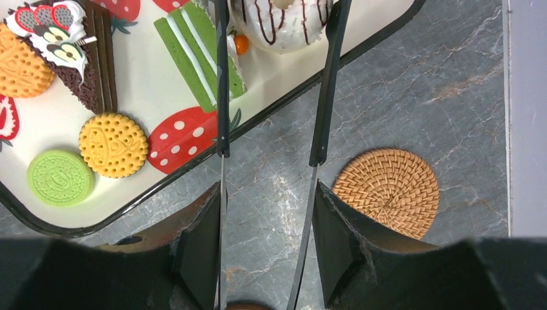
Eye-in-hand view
What sideways direction in this view does the brown cake slice at column 95, row 92 need to be moved for it to be in line with the gripper?
Answer:
right
Judging by the image, which way, down or up, should the woven coaster at column 386, row 185 go to reach the tray at column 154, row 95?
Answer:
up
In comparison with the green macaron, is the tray at column 154, row 95 positioned left or right in the photo?
Answer:
right
Judging by the photo, are the gripper fingertips left of the green cake slice at column 187, row 30 or right of it?
Answer:
right
For reaching the woven coaster at column 386, row 185, does the brown cake slice at column 95, row 92 go up or down in the picture?
Answer:
down
The white donut at column 282, row 30 needs to end up where the brown cake slice at column 95, row 92 is; how far left/right, up/down and forward/back should it go by the camera's axes? Give it in inches.
Answer:
4.7 in left, 1.5 in down and 0.1 in back
If the gripper heads right from where it is now, is it moving toward the woven coaster at column 386, row 185?
Answer:
yes
